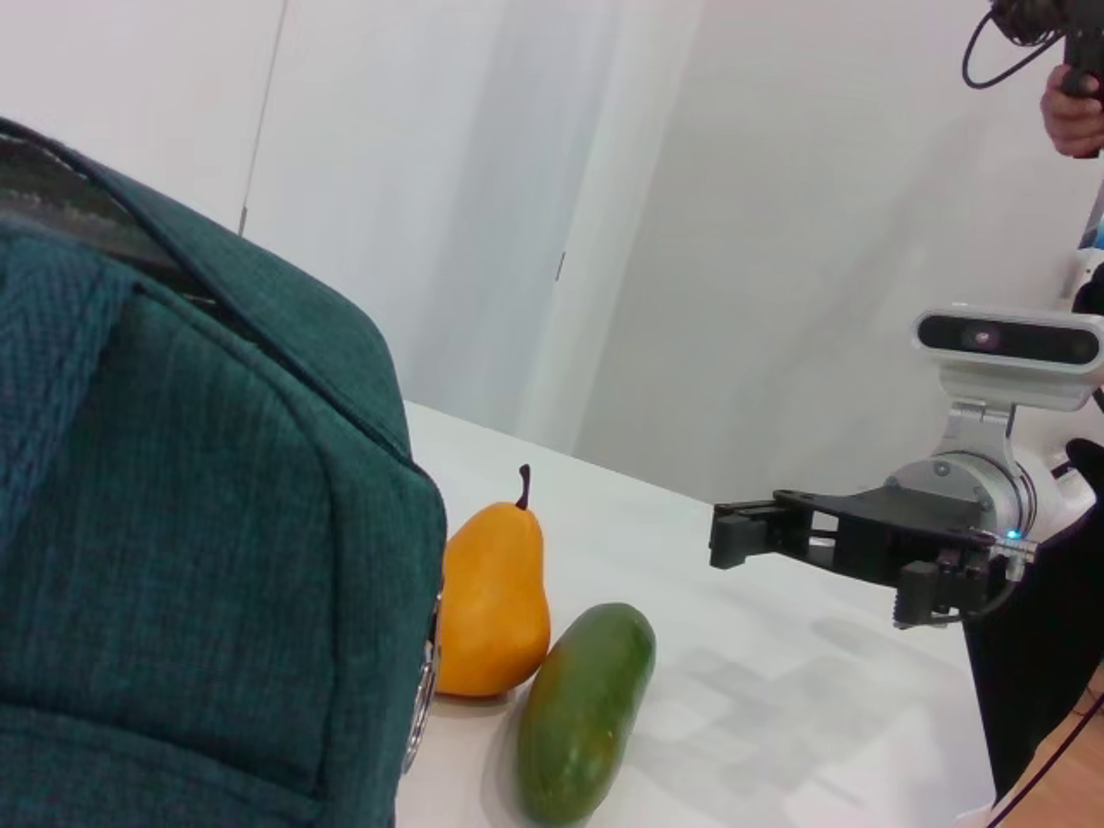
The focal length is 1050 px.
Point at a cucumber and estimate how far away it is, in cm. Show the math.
Location: (589, 689)
Edges: (530, 695), (631, 730)
Apparent span = √((631 - 530)² + (730 - 695)²) = 107 px
Physical span ≈ 4.3 cm
Depth = focal length · physical span / apparent span = 1050 · 4.3 / 107 = 42.2 cm
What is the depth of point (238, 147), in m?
0.734
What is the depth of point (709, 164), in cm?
165.6
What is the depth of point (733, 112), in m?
1.642
